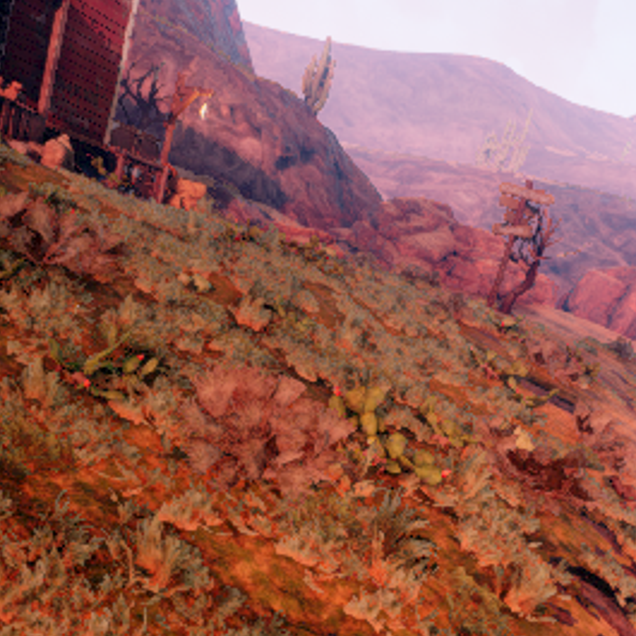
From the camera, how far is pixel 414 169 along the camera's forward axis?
76.4 m

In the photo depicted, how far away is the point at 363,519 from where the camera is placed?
5329 mm

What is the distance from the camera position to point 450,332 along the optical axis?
43.0ft

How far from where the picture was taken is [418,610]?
472 centimetres

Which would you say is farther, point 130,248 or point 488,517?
point 130,248

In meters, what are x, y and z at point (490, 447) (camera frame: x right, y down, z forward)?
(1.70, 1.29, 7.38)

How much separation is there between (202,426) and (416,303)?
872 cm

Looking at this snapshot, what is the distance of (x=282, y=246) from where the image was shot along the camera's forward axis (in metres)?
13.4

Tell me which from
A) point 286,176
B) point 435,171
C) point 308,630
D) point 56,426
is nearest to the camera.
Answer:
point 308,630

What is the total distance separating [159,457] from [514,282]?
100ft

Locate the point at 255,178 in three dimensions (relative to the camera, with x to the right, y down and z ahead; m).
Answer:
(-2.84, -6.08, 37.09)

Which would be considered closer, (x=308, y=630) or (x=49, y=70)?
(x=308, y=630)

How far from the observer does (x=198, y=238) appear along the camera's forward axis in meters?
11.0

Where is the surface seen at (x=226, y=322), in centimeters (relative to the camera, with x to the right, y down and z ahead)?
(-97, 10, 831)

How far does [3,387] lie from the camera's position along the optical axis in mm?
5050

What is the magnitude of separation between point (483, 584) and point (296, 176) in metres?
35.5

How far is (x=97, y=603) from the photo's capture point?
341 centimetres

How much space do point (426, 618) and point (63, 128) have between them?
1731 centimetres

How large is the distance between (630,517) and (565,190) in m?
66.0

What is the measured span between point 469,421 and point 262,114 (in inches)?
1268

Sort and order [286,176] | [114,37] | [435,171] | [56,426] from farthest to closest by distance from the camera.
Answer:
[435,171], [286,176], [114,37], [56,426]

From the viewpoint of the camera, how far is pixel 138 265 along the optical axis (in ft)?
28.7

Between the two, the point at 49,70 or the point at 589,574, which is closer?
the point at 589,574
